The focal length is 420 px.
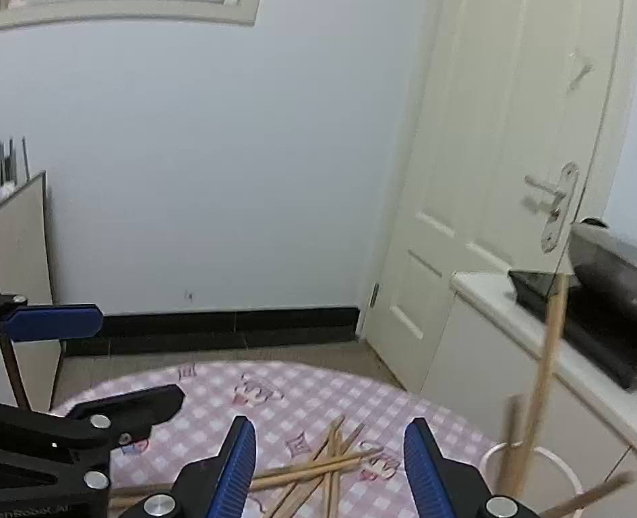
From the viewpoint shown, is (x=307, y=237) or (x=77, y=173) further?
(x=307, y=237)

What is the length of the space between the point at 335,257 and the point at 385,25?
1028mm

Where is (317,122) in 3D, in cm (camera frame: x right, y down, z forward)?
(-0.4, -53.6, 157.1)

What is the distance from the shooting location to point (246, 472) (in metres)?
0.096

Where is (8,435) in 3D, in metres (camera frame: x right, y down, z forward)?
(-0.097, 0.050, 0.094)

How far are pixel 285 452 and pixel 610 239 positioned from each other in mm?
660

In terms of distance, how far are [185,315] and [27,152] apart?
3.107 ft

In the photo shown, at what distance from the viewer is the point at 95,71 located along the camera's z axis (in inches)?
48.33

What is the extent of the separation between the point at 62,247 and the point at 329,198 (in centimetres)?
109.4

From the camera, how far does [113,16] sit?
117.2 cm

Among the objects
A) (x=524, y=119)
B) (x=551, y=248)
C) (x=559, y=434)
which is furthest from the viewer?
(x=524, y=119)

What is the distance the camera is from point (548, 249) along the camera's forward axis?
3.307ft

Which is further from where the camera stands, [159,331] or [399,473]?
[159,331]

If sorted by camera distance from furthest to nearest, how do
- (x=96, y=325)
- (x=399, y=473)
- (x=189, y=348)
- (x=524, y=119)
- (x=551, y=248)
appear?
(x=189, y=348)
(x=524, y=119)
(x=551, y=248)
(x=399, y=473)
(x=96, y=325)

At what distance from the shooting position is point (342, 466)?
333 millimetres

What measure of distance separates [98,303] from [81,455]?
166.4 centimetres

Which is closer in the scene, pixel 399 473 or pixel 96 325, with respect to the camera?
pixel 96 325

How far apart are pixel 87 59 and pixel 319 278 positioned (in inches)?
52.40

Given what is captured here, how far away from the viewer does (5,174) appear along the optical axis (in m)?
1.094

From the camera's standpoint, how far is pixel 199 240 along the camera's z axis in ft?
5.260

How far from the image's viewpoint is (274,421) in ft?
1.263

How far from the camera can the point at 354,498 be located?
0.307 metres

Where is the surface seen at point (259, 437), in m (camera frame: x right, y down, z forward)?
(-0.056, 0.165, 0.361)
